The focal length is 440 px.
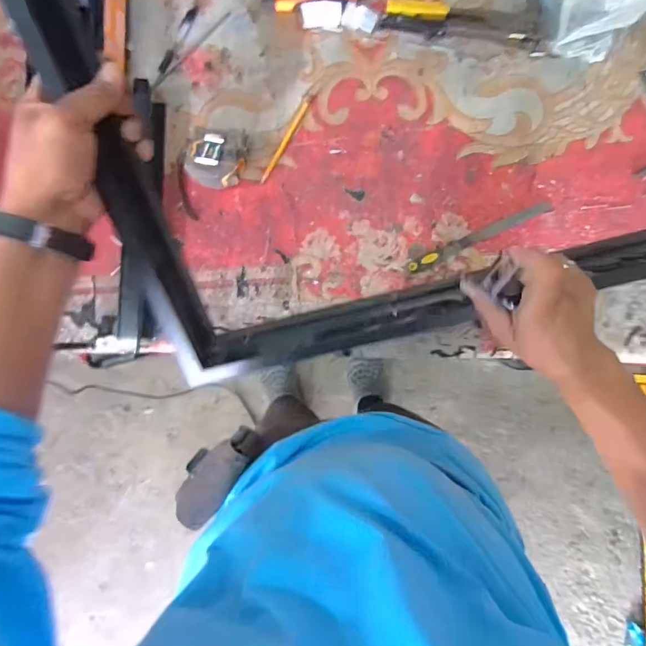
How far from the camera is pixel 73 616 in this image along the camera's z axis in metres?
1.358

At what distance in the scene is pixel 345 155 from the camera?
25.33 inches

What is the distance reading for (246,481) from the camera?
0.481 metres

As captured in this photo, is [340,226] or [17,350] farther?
[340,226]

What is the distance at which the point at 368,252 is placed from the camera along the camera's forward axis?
2.096 feet

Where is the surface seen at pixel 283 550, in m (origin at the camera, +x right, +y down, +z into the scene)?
(-0.029, 0.161, 0.328)

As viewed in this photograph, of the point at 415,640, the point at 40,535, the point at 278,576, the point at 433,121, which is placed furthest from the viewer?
the point at 40,535

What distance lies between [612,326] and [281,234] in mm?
492

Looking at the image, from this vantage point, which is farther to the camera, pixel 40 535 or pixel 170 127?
pixel 40 535

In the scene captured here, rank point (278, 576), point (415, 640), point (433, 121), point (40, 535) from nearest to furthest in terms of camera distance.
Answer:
point (415, 640) < point (278, 576) < point (433, 121) < point (40, 535)

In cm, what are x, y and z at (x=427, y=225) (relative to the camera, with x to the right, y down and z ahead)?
(15.3, -14.7, 63.5)

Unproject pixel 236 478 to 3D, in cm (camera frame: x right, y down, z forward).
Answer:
(-9.5, 16.9, 50.0)

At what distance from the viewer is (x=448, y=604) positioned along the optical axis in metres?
0.264

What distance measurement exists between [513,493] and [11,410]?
1.337 meters

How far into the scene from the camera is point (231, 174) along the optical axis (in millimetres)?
599

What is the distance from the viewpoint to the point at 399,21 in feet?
2.082

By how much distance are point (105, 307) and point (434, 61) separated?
0.621m

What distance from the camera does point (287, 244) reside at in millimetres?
644

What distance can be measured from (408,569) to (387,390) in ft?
3.747

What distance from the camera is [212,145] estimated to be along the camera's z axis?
596 mm

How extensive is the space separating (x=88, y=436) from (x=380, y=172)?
125.0 centimetres

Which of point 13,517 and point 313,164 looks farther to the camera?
point 313,164

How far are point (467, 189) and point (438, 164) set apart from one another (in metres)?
0.058
